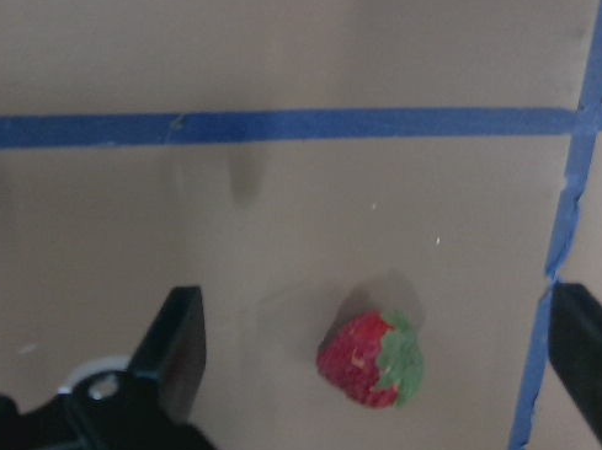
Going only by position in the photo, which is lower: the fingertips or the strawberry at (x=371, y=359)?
The strawberry at (x=371, y=359)

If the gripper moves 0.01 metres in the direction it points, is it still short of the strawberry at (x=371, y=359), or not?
Yes

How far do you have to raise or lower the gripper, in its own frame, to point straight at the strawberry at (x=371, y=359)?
0.031 metres down

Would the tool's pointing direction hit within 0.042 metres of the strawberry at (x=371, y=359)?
Yes

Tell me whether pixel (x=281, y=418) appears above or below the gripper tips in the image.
Below

